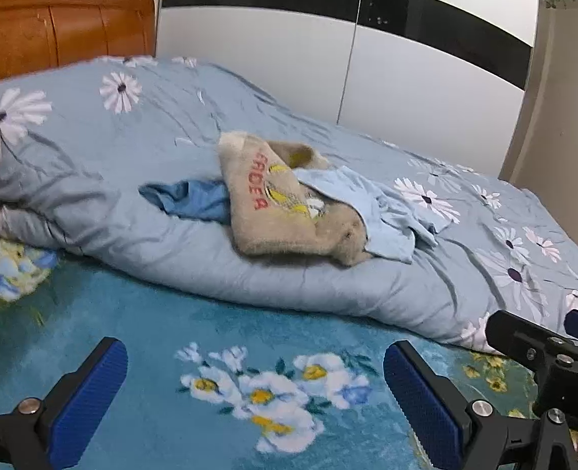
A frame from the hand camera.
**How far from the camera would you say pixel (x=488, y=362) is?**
404mm

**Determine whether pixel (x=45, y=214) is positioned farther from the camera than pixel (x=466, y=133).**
No

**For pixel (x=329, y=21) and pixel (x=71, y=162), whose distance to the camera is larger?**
Pixel (x=329, y=21)

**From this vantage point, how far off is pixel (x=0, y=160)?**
394mm

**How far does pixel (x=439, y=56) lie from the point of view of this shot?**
1315mm

